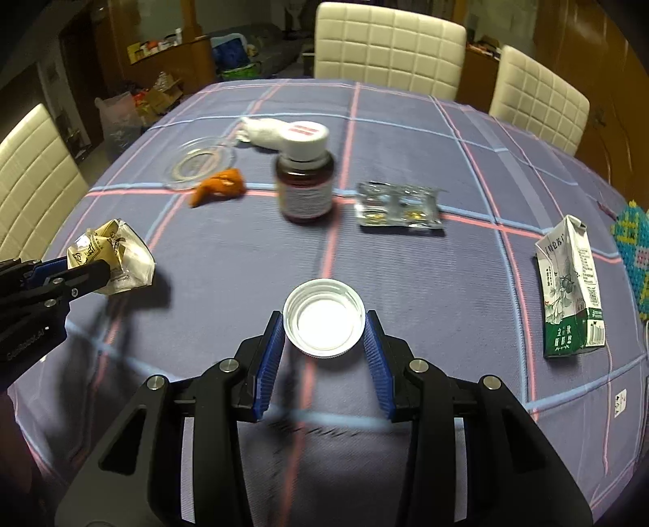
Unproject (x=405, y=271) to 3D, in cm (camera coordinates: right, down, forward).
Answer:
(5.6, 0.8, 16.7)

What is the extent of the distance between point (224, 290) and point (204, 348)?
41 mm

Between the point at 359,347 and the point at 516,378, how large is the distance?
0.12 m

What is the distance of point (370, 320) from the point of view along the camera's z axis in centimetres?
11.1

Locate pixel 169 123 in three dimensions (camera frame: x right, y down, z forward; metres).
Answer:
(-0.263, -0.232, 0.320)

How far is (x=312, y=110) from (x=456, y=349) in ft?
1.11

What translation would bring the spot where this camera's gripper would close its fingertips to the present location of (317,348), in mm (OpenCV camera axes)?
(-4, 6, -13)

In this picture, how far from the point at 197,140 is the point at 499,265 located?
0.37 meters

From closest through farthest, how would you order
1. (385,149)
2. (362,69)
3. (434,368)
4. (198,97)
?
(434,368) < (385,149) < (198,97) < (362,69)

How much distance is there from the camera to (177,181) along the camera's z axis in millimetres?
222

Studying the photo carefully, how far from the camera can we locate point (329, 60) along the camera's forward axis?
508 millimetres

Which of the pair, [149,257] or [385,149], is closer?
[149,257]

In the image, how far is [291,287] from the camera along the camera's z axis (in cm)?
15.9

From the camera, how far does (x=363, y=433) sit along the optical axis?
0.11m

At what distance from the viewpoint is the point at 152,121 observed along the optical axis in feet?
5.25

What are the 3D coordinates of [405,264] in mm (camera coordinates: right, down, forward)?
(58, 4, 171)

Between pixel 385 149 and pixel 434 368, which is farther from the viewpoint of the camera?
pixel 385 149

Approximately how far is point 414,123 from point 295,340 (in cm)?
33.7

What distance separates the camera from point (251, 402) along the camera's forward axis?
6.3cm

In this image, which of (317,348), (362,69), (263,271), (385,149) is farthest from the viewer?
(362,69)

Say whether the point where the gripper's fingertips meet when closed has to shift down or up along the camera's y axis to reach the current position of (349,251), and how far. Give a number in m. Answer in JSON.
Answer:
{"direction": "up", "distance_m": 0.042}

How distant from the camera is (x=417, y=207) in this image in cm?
19.8

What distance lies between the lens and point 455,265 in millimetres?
171

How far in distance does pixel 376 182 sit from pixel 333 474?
22.7cm

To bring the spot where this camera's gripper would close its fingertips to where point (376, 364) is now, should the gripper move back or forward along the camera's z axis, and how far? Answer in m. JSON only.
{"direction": "back", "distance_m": 0.039}

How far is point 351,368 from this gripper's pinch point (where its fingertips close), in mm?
28

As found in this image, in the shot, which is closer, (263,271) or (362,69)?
(263,271)
